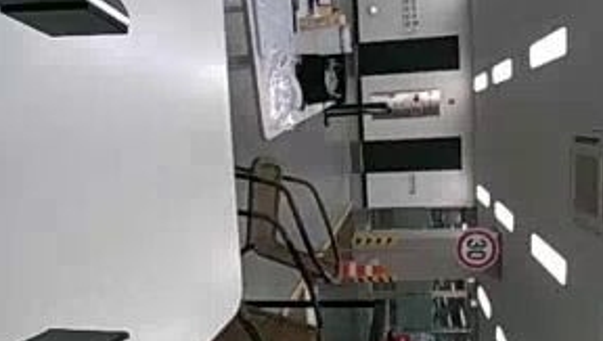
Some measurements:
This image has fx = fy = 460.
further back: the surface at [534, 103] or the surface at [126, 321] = the surface at [534, 103]
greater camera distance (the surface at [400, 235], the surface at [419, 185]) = the surface at [419, 185]
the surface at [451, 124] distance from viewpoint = 32.2 ft
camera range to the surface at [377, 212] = 33.8 ft
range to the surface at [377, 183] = 33.4 ft
